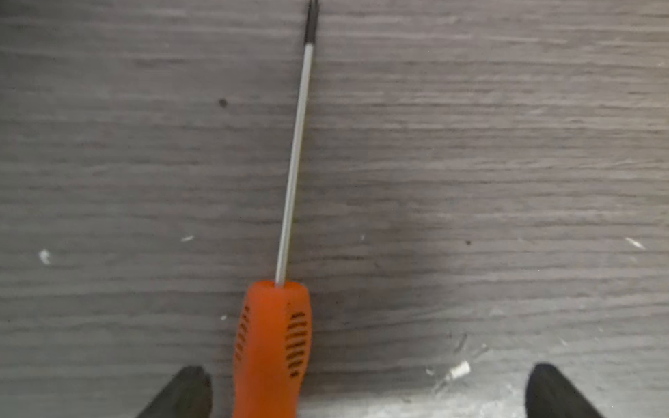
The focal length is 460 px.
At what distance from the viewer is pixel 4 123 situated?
0.125 metres

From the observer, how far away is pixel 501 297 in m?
0.132

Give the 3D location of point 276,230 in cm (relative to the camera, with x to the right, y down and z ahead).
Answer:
(-1.5, 0.5, 12.9)

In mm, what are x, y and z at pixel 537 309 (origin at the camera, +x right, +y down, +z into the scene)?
(58, 26, 133)

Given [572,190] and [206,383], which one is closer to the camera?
[206,383]

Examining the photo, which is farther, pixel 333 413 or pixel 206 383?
pixel 333 413

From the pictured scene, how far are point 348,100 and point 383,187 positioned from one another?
0.98 inches

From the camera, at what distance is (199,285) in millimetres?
130

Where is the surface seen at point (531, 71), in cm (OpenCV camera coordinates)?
(5.8, -3.8, 12.7)

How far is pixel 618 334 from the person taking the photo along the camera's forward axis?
134mm

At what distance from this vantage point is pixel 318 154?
0.419 feet

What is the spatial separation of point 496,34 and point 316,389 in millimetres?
106

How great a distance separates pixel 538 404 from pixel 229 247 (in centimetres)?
8.1

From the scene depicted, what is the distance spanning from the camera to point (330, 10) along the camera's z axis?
12.4 centimetres

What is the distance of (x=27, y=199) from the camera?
0.127 metres

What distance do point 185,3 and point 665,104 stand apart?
143 mm

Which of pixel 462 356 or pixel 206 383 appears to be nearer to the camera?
pixel 206 383

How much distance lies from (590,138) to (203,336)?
12.1 centimetres

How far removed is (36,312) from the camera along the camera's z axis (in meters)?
0.129

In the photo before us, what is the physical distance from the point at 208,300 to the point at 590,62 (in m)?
0.126

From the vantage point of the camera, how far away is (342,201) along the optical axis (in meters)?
0.129
